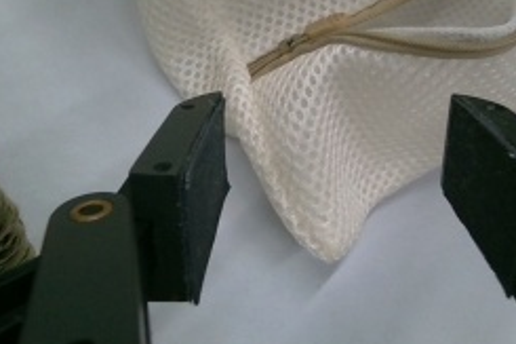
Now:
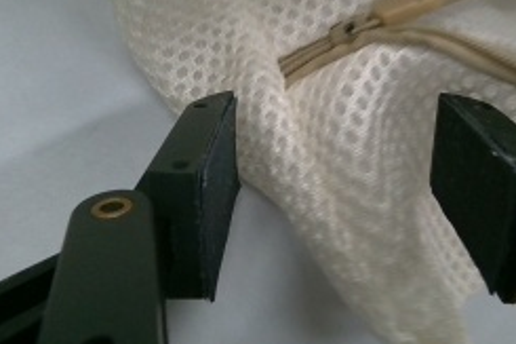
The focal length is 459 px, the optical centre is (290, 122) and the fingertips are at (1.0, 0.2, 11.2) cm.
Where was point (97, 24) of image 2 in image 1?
[131, 37]
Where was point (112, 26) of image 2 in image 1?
[142, 37]
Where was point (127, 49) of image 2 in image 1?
[152, 55]
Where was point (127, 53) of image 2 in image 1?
[152, 57]
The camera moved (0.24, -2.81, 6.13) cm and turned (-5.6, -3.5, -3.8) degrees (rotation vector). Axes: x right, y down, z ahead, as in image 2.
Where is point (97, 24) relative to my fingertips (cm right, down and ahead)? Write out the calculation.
In image 1: (131, 37)
Lens distortion: small
With the camera's turn undone = (131, 37) rotated by (5.6, 3.5, 3.8) degrees = (166, -18)
Disparity in x = 166 - 97 = 69 px
Pixels from centre = 166 - 290 = -124 px
Depth = (focal length × move right - pixels from centre × move ahead) / disparity = (459 × 0.24 - (-124) × 6.13) / 69 = (110.16 - (-760.12)) / 69 = 870.28 / 69 = 12.6 cm
Right of the camera = (x - centre x) × depth / focal length = (97 - 290) × 12.6 / 459 = -5.3 cm
Down from the camera = (y - centre y) × depth / focal length = (24 - 122) × 12.6 / 459 = -2.7 cm
Offset = (right, down, depth) - fingertips = (-5.3, -2.7, 12.6) - (1.0, 0.2, 11.2) = (-6.3, -2.9, 1.4) cm
If I closed now, would that point be between the fingertips? no
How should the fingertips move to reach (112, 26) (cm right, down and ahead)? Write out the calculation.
In image 1: (142, 37)
Lens distortion: small
With the camera's turn undone = (142, 37) rotated by (5.6, 3.5, 3.8) degrees = (177, -17)
Disparity in x = 177 - 112 = 65 px
Pixels from centre = 177 - 290 = -113 px
Depth = (focal length × move right - pixels from centre × move ahead) / disparity = (459 × 0.24 - (-113) × 6.13) / 65 = (110.16 - (-692.69)) / 65 = 802.85 / 65 = 12.4 cm
Right of the camera = (x - centre x) × depth / focal length = (112 - 290) × 12.4 / 459 = -4.8 cm
Down from the camera = (y - centre y) × depth / focal length = (26 - 122) × 12.4 / 459 = -2.6 cm
Offset = (right, down, depth) - fingertips = (-4.8, -2.6, 12.4) - (1.0, 0.2, 11.2) = (-5.8, -2.8, 1.2) cm
If I closed now, would that point be between the fingertips? no
